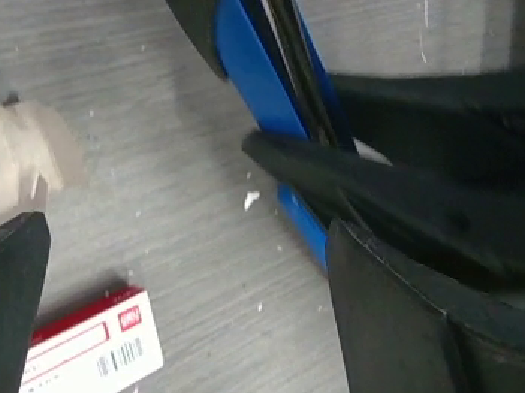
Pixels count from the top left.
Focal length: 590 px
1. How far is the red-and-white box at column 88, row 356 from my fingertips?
approx 11 cm
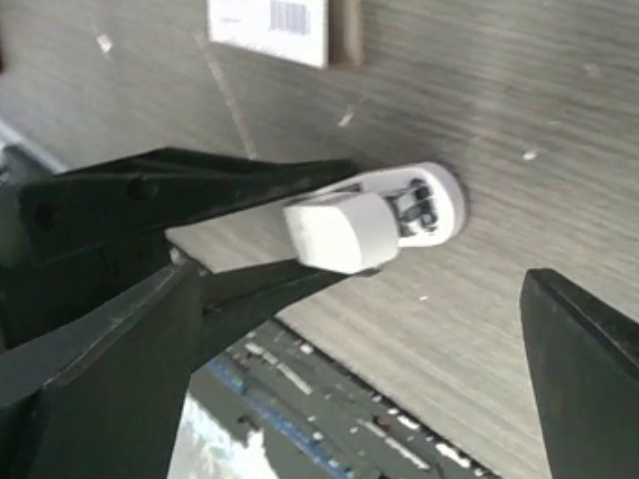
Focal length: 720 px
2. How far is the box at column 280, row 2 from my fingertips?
approx 13 cm
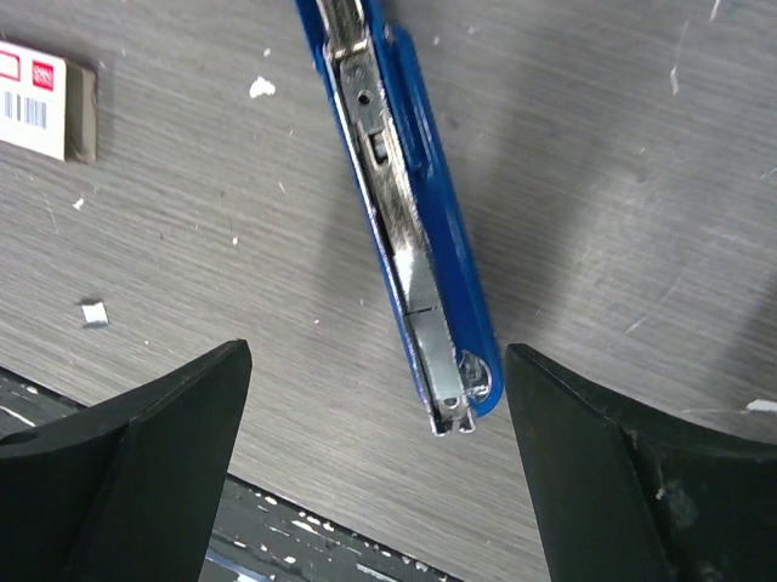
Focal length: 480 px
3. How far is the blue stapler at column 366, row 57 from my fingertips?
approx 9 cm
